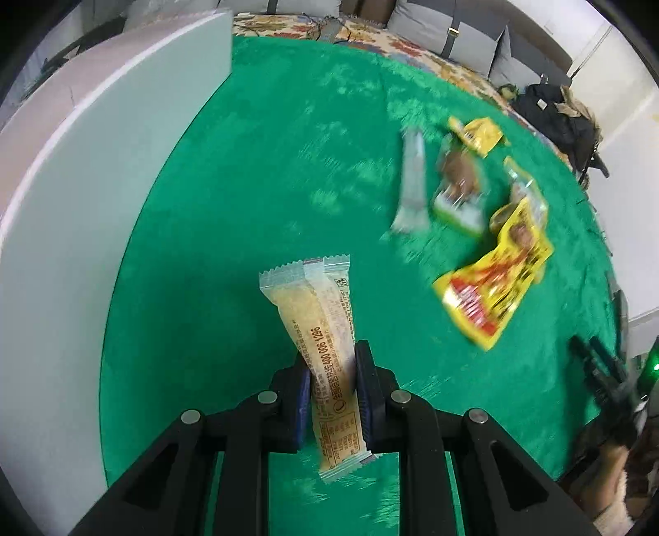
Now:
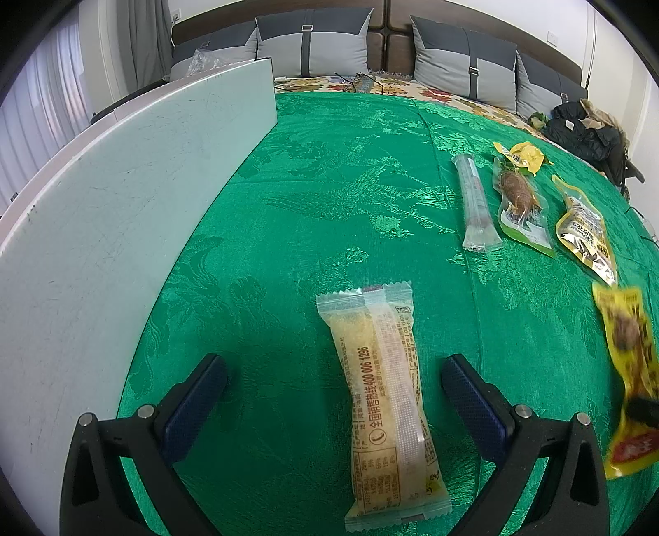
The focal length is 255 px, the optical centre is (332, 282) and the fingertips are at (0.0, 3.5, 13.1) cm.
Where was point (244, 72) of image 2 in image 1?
[196, 34]
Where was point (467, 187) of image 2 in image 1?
[408, 167]
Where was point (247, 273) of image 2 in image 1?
[196, 247]
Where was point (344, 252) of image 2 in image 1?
[282, 227]
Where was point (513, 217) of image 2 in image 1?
[449, 199]
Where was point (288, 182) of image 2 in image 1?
[234, 148]
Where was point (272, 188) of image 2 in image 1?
[218, 155]
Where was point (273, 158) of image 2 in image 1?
[222, 119]
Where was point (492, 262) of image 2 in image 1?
[418, 242]
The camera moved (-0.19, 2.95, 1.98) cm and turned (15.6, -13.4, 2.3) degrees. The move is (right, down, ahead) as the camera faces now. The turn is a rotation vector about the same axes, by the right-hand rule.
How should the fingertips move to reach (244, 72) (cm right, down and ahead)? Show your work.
In image 1: (196, 34)
Lens distortion: too large to triangulate
Depth by eye ≈ 18.0 cm
Right of the camera ≈ -8.9 cm
Down from the camera ≈ -21.3 cm
Offset = (right, down, depth) − fingertips = (-8.9, -21.3, 18.0) − (0.0, 3.5, 13.1) = (-8.9, -24.8, 4.9) cm
Between the fingers? no
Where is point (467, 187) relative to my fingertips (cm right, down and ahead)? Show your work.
In image 1: (408, 167)
Lens distortion: significant, but it mostly cancels in the depth
With the camera's turn undone = (408, 167) rotated by (-15.6, 13.4, -2.3) degrees = (466, 232)
Disparity in y = 232 − 187 = 45 px
Pixels from centre = 232 − 282 = -50 px
Depth = (focal length × move down − pixels from centre × move ahead) ÷ disparity = (255 × 2.95 − (-50) × 1.98) ÷ 45 = (752.25 − (-99)) ÷ 45 = 851.25 ÷ 45 = 18.9 cm
Right of the camera ≈ 11.8 cm
Down from the camera ≈ -8.3 cm
Offset = (right, down, depth) − fingertips = (11.8, -8.3, 18.9) − (0.0, 3.5, 13.1) = (11.8, -11.8, 5.8) cm
Between the fingers? no
